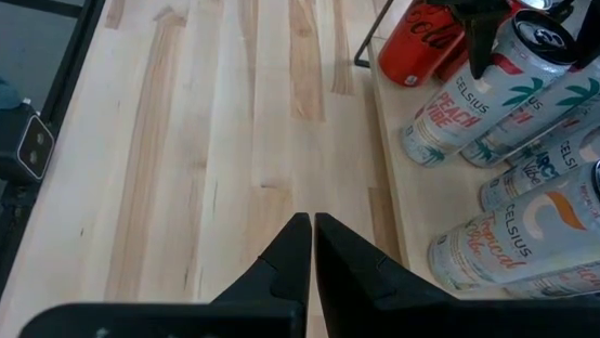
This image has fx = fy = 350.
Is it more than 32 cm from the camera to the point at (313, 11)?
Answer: Yes
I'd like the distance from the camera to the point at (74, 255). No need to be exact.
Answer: About 28 cm
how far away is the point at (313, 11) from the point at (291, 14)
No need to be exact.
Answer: About 4 cm
